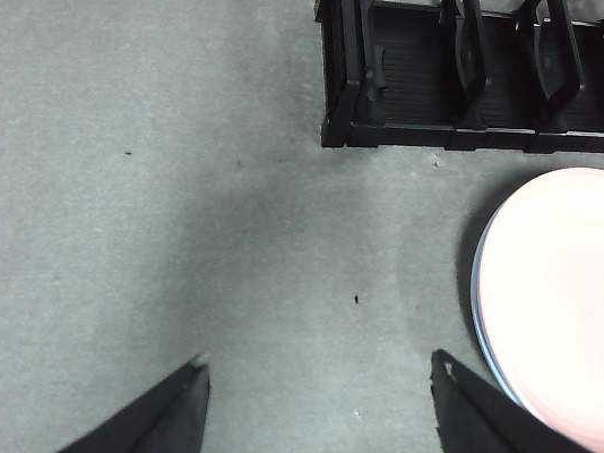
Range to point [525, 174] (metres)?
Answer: About 0.39 metres.
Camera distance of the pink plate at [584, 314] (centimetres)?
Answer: Around 36 centimetres.
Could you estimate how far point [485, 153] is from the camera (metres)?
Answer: 0.39 metres from the camera.
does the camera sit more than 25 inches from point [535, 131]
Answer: No
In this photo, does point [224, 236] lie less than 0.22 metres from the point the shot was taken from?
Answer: No
